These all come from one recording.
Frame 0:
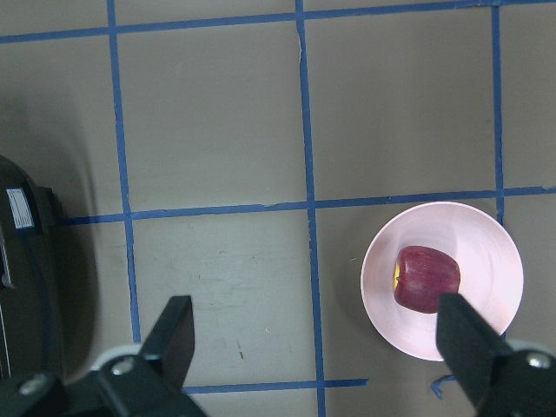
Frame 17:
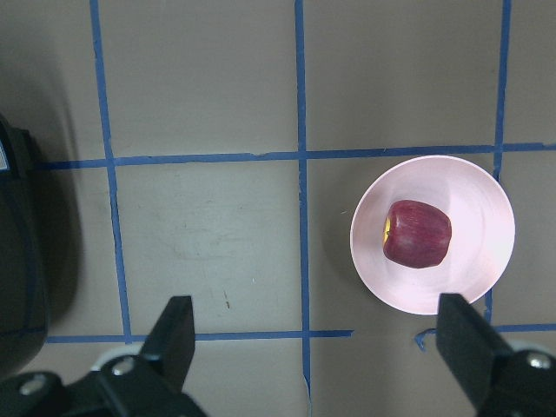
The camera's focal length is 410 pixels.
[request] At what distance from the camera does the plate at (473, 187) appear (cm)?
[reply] 49.3 cm.
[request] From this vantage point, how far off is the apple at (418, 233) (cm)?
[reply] 43.8 cm.
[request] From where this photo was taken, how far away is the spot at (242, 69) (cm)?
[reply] 48.6 cm.
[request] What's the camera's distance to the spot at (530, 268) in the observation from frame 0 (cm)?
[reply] 52.3 cm.
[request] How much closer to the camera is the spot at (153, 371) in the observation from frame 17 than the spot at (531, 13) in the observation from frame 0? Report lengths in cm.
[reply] 40.3 cm.
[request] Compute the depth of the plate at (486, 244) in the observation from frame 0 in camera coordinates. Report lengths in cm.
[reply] 51.2 cm.
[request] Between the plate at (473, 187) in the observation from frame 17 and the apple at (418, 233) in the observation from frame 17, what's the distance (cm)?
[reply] 11.4 cm.
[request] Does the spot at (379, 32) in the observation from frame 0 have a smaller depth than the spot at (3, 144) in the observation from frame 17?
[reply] No.
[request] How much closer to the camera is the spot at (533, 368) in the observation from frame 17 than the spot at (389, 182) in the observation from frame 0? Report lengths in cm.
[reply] 42.3 cm.
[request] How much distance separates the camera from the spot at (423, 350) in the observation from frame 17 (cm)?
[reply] 54.5 cm.
